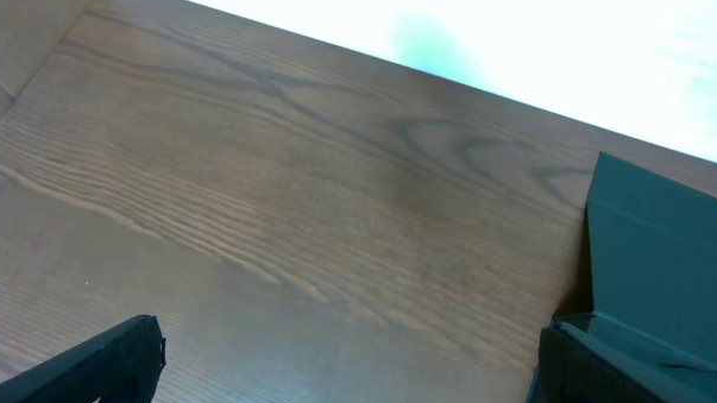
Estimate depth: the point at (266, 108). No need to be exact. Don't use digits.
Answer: Five hundred forty-five millimetres
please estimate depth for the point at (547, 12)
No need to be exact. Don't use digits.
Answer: Four hundred fourteen millimetres
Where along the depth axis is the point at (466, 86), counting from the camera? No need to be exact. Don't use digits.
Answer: Five hundred sixty-five millimetres
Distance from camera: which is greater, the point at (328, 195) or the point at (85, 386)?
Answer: The point at (328, 195)
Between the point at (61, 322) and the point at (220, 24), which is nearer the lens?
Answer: The point at (61, 322)
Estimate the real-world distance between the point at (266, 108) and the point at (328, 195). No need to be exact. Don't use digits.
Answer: One hundred fifty-nine millimetres
